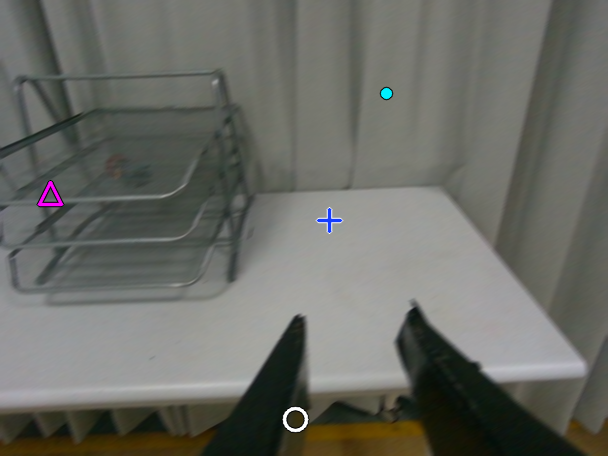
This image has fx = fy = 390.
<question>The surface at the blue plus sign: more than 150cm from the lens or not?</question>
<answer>No.</answer>
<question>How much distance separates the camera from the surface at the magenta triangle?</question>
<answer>49.9cm.</answer>
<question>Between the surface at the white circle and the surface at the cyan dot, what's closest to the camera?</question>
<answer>The surface at the white circle.</answer>
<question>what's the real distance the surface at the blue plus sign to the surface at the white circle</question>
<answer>63.1cm.</answer>
